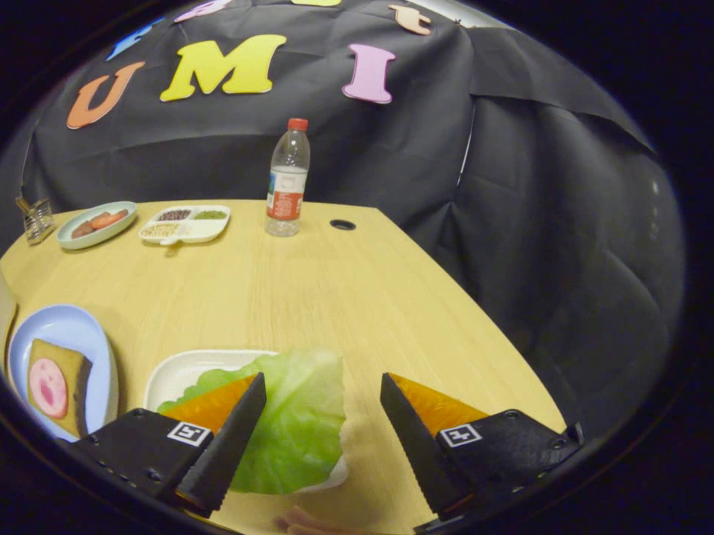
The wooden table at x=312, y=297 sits 28.3 centimeters from the camera.
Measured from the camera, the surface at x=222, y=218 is 40.3 centimeters away.
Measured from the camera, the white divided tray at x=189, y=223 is 35.3 centimeters away.
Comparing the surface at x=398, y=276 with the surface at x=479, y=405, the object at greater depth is the surface at x=398, y=276.
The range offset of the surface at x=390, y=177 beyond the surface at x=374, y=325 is 51.5 centimeters.
